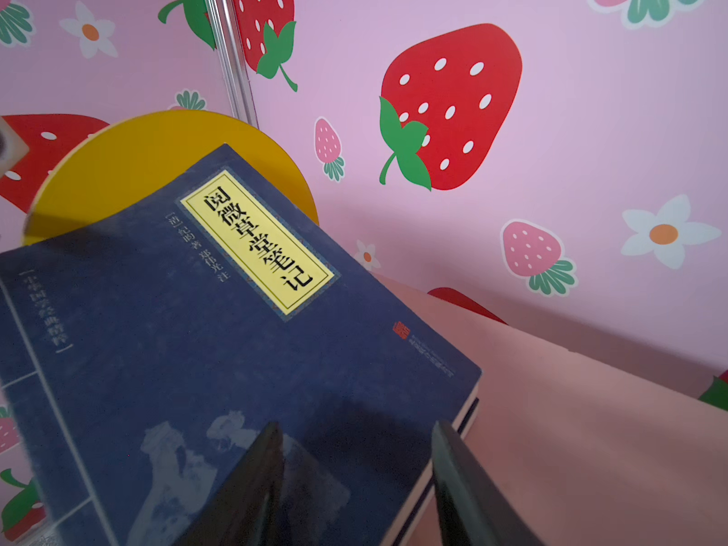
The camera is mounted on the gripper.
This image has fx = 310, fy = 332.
### Would you say the point at column 224, row 172 lies more than 9.8cm from where the camera is?
yes

### How far away from the viewer does the point at column 256, row 315 sit (cm)?
The depth of the point at column 256, row 315 is 14cm.

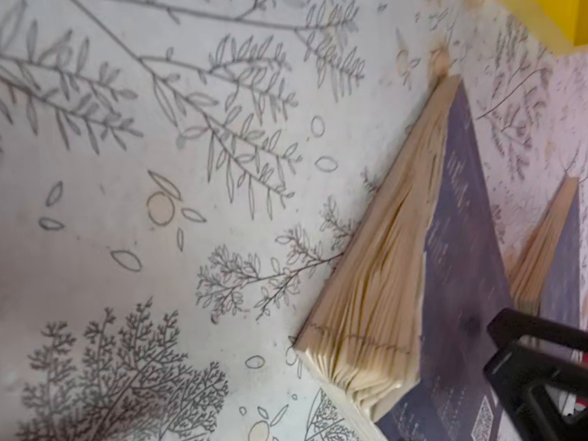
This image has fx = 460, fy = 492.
### Would you say the point at column 47, row 284 lies more than 3.6cm from where the camera is?
yes

### How far away from the viewer does the point at column 482, row 105 sit (cm)?
The depth of the point at column 482, row 105 is 25cm.

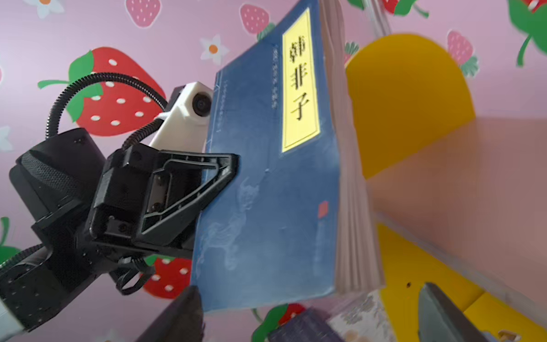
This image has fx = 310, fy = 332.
### Would you say the point at column 207, row 11 lies more than 30cm from where the camera is?
yes

### How far away from the viewer does the point at column 290, row 2 sit (cm)?
The depth of the point at column 290, row 2 is 70cm.

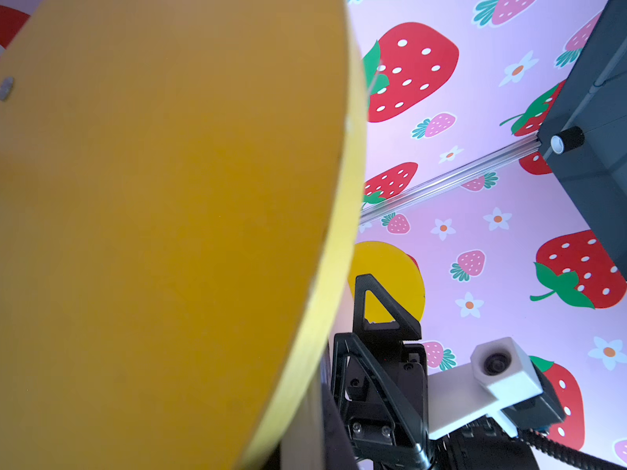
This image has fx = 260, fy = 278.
### Would you say the point at column 66, row 88 lies more than 20cm from where the camera is?
no

### How far away from the viewer does the point at column 550, row 79 sit (cm)?
The depth of the point at column 550, row 79 is 57cm.

